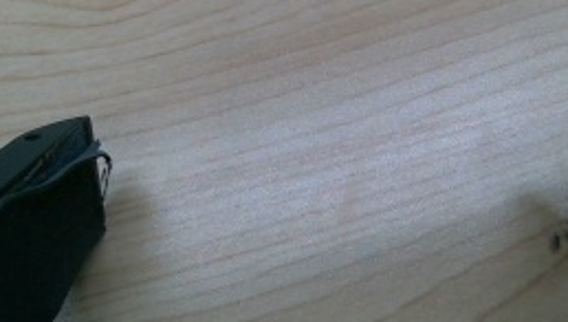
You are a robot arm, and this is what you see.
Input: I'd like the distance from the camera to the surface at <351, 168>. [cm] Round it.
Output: Around 11 cm.
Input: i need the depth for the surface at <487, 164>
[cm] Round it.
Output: It's roughly 11 cm from the lens.
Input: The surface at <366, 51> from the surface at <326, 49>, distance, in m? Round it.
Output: Looks like 0.01 m.
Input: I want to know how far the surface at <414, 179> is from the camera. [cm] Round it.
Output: That's 11 cm.
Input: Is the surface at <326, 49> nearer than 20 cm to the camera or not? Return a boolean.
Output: True
